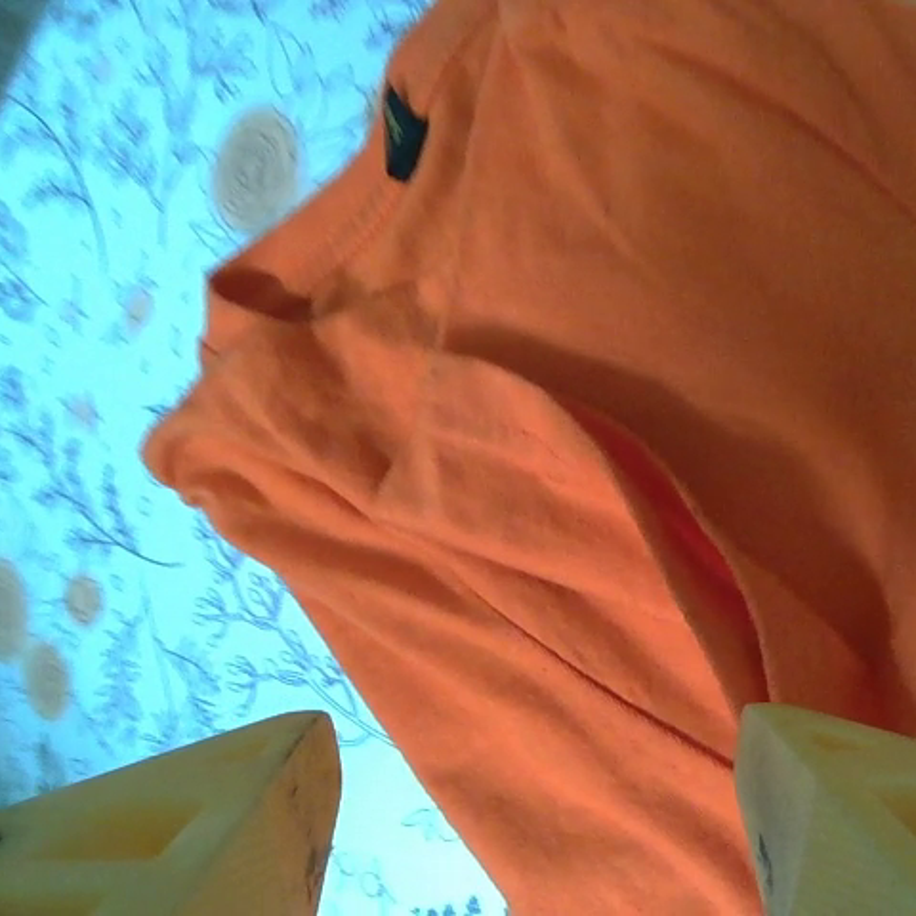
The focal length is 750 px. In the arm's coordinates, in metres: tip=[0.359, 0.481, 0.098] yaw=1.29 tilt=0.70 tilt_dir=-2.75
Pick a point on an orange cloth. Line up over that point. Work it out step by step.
Orange cloth: pixel (741, 291)
Going straight down, the gripper lands at: (686, 653)
Offset right in the picture ≈ 0.014 m
Offset up in the picture ≈ 0.073 m
Picture right, in the arm's axes = (cos(yaw), sin(yaw)) = (cos(1.29), sin(1.29)) = (0.277, 0.961)
Picture up, in the arm's axes = (-sin(yaw), cos(yaw)) = (-0.961, 0.277)
Move = offset right × picture right + offset up × picture up = 0.014 × (0.277, 0.961) + 0.073 × (-0.961, 0.277) = (-0.066, 0.034) m
New position = tip + move = (0.359, 0.481) + (-0.066, 0.034) = (0.293, 0.515) m
Distance to move = √((-0.066)² + 0.034²) = 0.074 m
Already lined up (within 0.02 m)? 0.074 ≥ 0.02, so no
